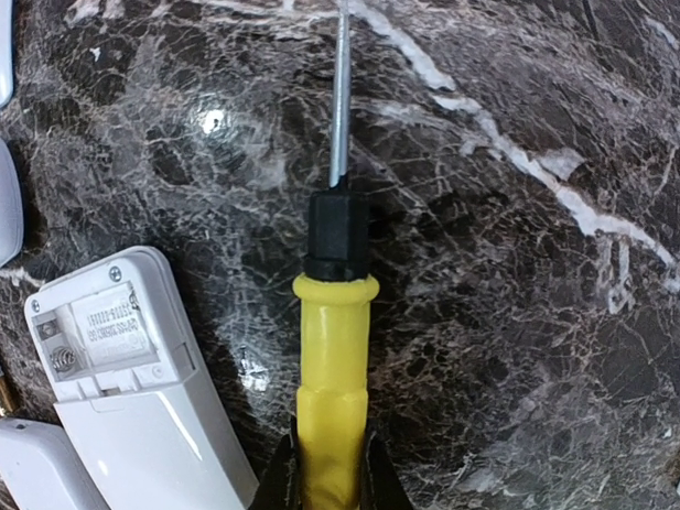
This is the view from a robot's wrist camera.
**Question:** How far does the camera sit from the point at <464, 292>?
1: 3.7 cm
2: 5.8 cm
3: 9.1 cm
**Answer:** 3

**Question:** Distance, the point at <379, 458> to the point at <90, 272>?
1: 32.3 cm
2: 16.5 cm
3: 8.4 cm
**Answer:** 3

**Question:** Does the point at <658, 236> or the point at <11, 383> sit farther from the camera?
1: the point at <11, 383>
2: the point at <658, 236>
**Answer:** 1

**Question:** The point at <51, 321> is how far from the point at <658, 236>?
1: 8.4 cm
2: 18.3 cm
**Answer:** 2

